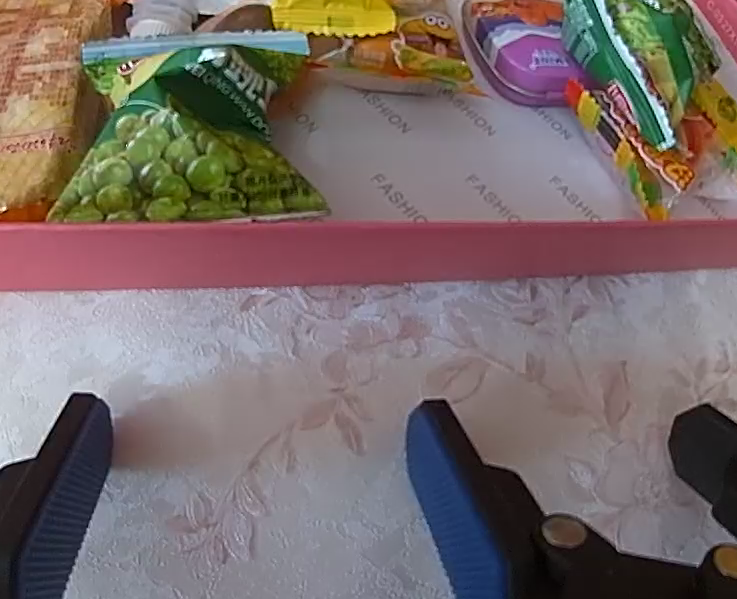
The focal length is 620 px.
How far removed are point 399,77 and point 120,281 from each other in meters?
0.088

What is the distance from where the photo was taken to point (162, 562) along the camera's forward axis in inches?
4.20

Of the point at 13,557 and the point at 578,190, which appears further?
the point at 578,190

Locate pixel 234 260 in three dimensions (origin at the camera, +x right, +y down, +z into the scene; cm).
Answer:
(-2.7, -0.8, 12.1)

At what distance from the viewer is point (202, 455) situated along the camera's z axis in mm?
118

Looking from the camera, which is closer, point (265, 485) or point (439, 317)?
point (265, 485)

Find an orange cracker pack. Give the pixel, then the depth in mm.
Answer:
(14, 99), 123 mm

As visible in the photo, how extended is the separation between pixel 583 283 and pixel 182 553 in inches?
4.52

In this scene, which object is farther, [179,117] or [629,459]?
[629,459]

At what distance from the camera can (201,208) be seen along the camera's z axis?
0.119 m

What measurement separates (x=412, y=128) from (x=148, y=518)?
0.121 m

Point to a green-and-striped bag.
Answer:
(640,48)

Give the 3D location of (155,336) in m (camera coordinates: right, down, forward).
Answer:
(-0.046, 0.009, 0.128)

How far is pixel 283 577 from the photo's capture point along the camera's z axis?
0.110 m

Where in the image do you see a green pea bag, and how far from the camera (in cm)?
(178, 159), 11.4 cm

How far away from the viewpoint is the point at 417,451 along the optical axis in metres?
0.114

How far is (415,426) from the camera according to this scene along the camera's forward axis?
0.115 meters

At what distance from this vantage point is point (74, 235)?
0.345 feet

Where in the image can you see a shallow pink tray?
[358,253]

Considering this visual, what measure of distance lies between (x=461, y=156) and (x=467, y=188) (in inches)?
0.43

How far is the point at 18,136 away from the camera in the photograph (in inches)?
4.68
